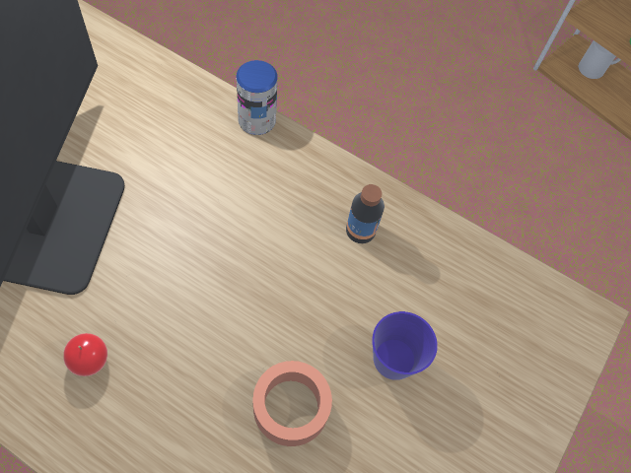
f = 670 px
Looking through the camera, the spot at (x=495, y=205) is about 186.4 cm away.
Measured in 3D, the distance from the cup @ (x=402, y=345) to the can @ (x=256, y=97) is 44.8 cm.
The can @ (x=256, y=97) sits 106.5 cm from the camera.
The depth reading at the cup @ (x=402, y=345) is 100.4 cm.
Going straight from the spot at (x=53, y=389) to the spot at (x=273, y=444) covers 32.0 cm.
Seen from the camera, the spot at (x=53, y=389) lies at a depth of 93.8 cm.
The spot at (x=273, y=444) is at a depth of 92.8 cm.
